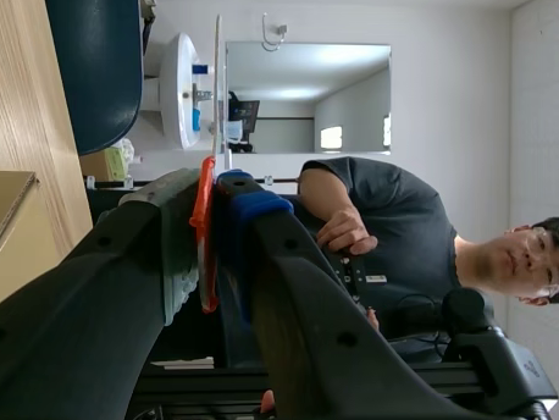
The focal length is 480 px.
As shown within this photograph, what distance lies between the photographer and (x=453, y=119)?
2761 mm

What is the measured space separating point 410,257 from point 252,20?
1.971 m

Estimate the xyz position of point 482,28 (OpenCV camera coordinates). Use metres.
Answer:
(1.164, -1.040, 2.708)

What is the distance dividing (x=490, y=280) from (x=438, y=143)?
183.4 centimetres

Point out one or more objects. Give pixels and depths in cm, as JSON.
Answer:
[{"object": "person", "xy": [432, 239], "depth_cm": 111.1}]

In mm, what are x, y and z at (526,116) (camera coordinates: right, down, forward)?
(1348, -512, 2624)

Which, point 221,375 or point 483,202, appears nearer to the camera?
point 221,375

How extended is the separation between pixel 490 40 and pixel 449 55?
0.248 metres

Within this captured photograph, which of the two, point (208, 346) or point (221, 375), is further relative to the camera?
point (208, 346)

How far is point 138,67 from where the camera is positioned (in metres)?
0.578

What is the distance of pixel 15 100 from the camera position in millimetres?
383

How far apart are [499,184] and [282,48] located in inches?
58.42

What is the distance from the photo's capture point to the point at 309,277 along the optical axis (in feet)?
0.269

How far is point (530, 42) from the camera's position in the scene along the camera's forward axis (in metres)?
2.559

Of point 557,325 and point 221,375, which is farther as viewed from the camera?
point 557,325

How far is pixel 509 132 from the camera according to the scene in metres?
2.778

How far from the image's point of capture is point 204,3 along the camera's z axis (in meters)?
2.588

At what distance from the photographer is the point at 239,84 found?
10.285ft
